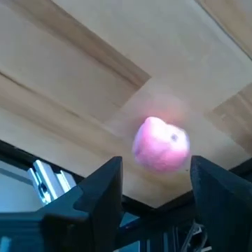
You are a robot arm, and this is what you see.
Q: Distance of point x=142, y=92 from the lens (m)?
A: 0.12 m.
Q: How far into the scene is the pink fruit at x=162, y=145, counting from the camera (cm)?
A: 12 cm.
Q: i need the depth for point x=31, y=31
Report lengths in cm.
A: 10 cm.
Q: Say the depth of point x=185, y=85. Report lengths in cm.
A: 11 cm.
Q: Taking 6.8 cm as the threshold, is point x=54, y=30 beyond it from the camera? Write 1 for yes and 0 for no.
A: 1
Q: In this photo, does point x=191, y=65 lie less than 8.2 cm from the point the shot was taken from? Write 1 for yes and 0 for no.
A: 0
